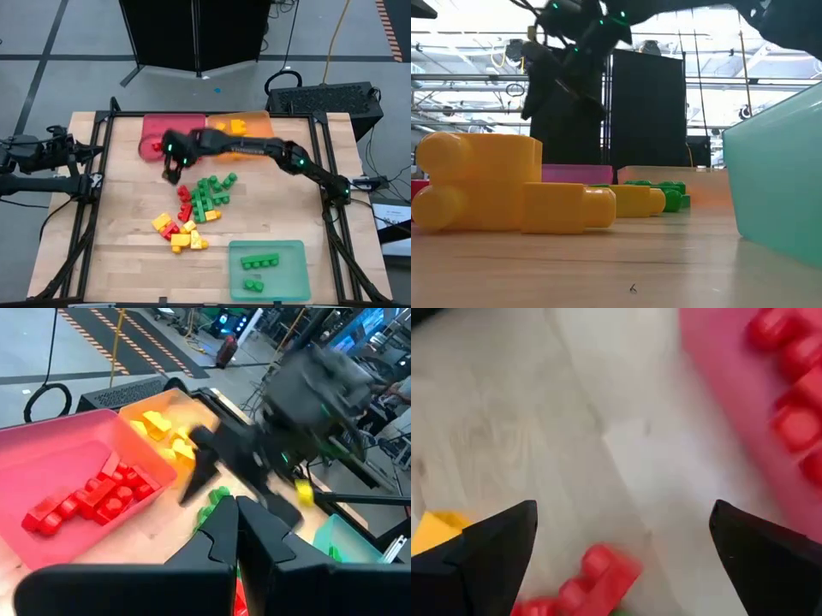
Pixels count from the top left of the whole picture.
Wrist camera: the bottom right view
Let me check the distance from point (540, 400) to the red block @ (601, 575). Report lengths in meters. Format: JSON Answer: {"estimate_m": 0.165}
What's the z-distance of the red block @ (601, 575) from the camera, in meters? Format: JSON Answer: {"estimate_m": 0.202}
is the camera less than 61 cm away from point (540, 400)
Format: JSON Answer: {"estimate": true}
